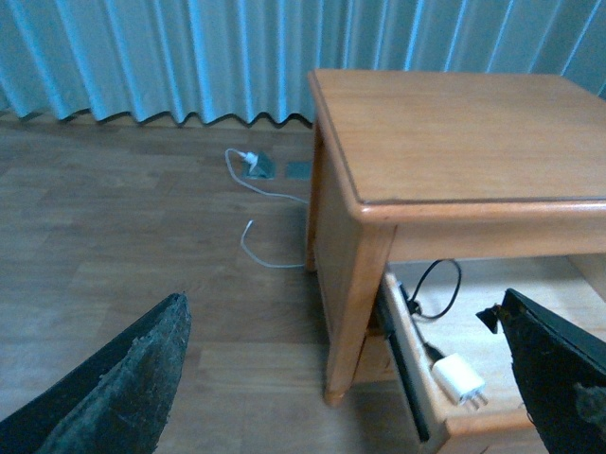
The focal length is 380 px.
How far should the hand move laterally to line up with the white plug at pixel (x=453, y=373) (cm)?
Right 16.1 centimetres

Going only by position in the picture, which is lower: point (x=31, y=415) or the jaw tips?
Point (x=31, y=415)

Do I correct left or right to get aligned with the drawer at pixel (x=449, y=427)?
Right

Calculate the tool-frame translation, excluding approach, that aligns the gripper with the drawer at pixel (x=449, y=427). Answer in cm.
Right 10.9 centimetres, down 22.3 centimetres

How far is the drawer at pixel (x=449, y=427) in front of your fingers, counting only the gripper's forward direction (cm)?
~10.5 centimetres

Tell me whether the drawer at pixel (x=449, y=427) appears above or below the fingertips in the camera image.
Below

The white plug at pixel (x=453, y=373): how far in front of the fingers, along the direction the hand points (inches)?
~8.3 inches

